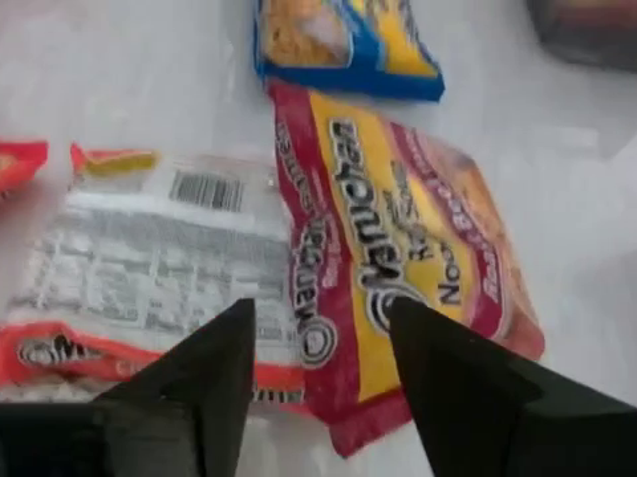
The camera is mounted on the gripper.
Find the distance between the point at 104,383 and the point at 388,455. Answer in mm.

113

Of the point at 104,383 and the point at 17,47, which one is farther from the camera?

point at 17,47

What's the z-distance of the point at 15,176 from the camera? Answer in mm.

178

